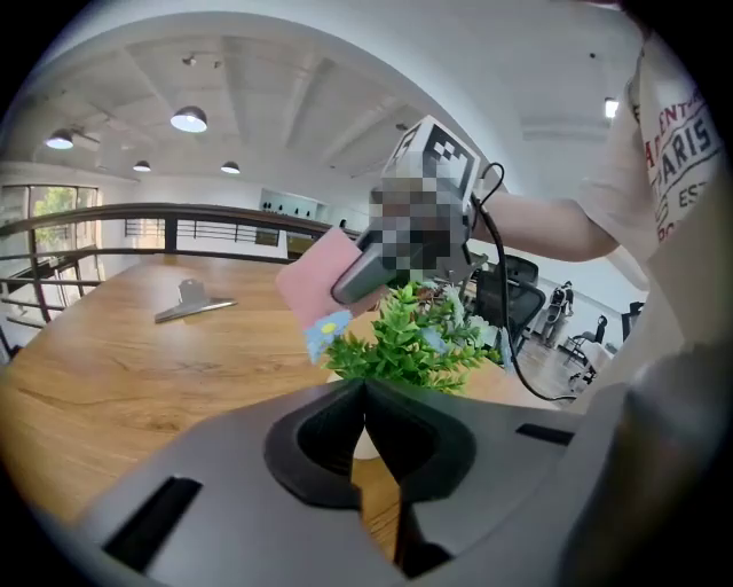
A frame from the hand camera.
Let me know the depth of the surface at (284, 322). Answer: Approx. 0.334 m
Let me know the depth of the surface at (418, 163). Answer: Approx. 0.105 m
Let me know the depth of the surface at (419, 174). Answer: Approx. 0.107 m
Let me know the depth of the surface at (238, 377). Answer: Approx. 0.182 m
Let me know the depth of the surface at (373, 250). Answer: Approx. 0.147 m
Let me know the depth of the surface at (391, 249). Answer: Approx. 0.142 m
